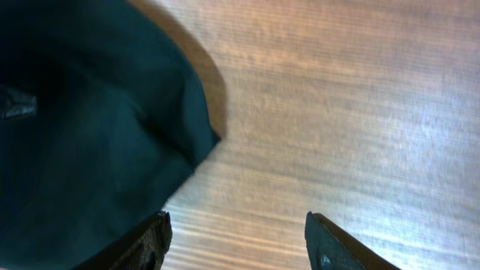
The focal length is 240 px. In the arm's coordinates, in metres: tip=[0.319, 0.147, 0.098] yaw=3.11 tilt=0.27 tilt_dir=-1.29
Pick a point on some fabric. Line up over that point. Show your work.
Fabric: pixel (99, 157)
Where the gripper would land: (249, 153)
Offset right in the image ≈ -0.135 m
Offset up in the image ≈ -0.007 m
Image right, in the arm's axes = (cos(yaw), sin(yaw)) = (cos(3.11), sin(3.11)) = (-1.000, 0.032)
Image up, in the arm's axes = (-sin(yaw), cos(yaw)) = (-0.032, -1.000)
Move = offset right × image right + offset up × image up = -0.135 × (-1.000, 0.032) + (-0.007) × (-0.032, -1.000) = (0.135, 0.003) m
New position = tip + move = (0.319, 0.147) + (0.135, 0.003) = (0.454, 0.150) m
Distance to move = √(0.135² + 0.003²) = 0.135 m
Lined up before moving (within 0.02 m)? 0.135 ≥ 0.02, so no
